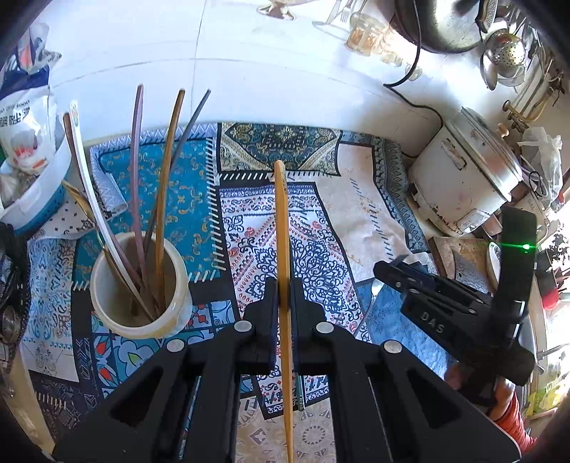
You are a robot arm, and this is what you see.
Question: Along the viewing direction, how far away is pixel (439,160)?
Answer: 0.382 metres.

Question: Compare the depth of pixel (187,367) and pixel (260,243); which is closer to the camera?
Answer: Pixel (187,367).

Question: Determine whether pixel (411,278) is positioned farther from the camera than pixel (390,95). (yes/no)
Answer: No.

Question: Work out how far pixel (182,284) is from the camera's viewpoint.
Answer: 0.155 metres.

Question: What's the camera depth reading for pixel (185,192)?
Answer: 0.306 metres.

Question: Distance between pixel (182,284) and pixel (185,192) please
Answer: 0.194 metres.

Question: For the log: distance between pixel (390,95) and pixel (439,160)?
Answer: 0.178 metres.

Question: Give the 3D distance separating pixel (260,243) and pixel (411,278).
Answer: 0.197 metres.

